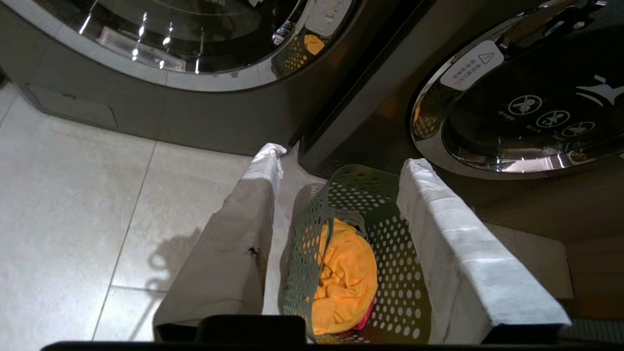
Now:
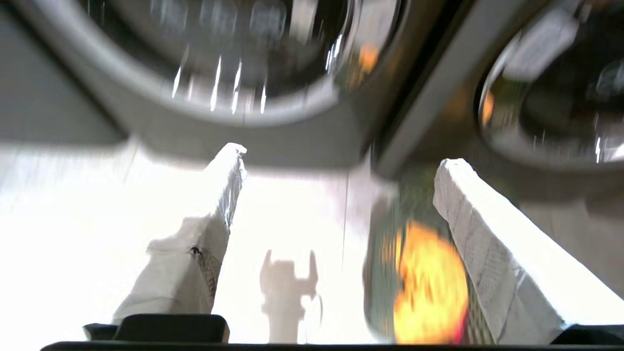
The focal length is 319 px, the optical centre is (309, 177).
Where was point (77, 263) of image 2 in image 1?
out of view
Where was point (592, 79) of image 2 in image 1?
[503, 100]
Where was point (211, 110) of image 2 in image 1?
[125, 70]
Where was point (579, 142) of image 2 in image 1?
[486, 153]
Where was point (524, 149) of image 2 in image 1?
[440, 156]
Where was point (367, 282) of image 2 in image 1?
[284, 273]
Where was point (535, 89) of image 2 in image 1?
[459, 101]
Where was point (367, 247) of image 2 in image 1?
[287, 238]
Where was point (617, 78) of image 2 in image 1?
[521, 102]
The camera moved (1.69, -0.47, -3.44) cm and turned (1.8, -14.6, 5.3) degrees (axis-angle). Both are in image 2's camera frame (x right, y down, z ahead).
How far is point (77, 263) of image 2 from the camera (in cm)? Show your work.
Same point in image 1: out of view, so can't triangulate
Depth ~ 85.9 cm
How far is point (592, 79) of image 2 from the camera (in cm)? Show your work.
Same point in image 1: (503, 100)
Lens distortion: small
Corrected for the turn = (503, 100) rotated by (-1.8, 14.6, -5.3) degrees = (625, 69)
Parallax in x = 625 - 592 = 33 px
Pixels from centre = 625 - 309 = 316 px
Depth = (focal length * move right - pixels from centre * move ahead) / parallax = (319 * 1.69 - 316 * (-3.44)) / 33 = (539.11 - (-1087.04)) / 33 = 1626.15 / 33 = 49.3 cm
